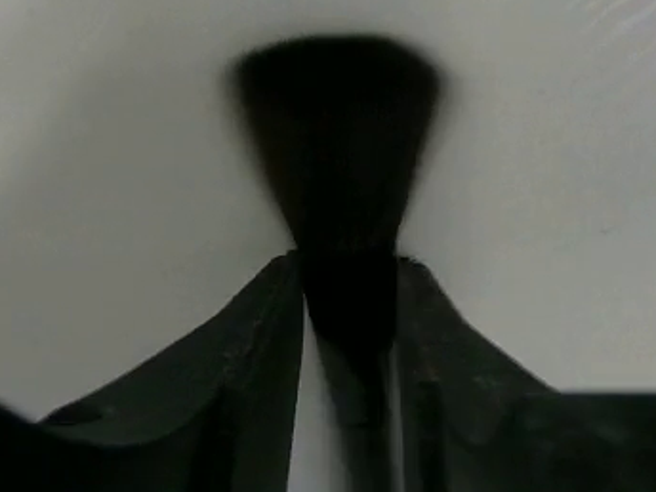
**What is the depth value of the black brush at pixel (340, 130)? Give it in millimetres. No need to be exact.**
135 millimeters.

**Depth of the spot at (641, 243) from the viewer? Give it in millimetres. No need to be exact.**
143 millimeters.

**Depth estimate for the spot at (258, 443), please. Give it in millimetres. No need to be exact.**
99 millimeters.

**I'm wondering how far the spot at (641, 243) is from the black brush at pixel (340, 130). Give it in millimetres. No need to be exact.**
63 millimeters.

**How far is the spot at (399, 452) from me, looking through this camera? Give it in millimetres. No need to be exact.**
162 millimeters.

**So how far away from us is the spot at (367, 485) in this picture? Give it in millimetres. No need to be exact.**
169 millimeters.

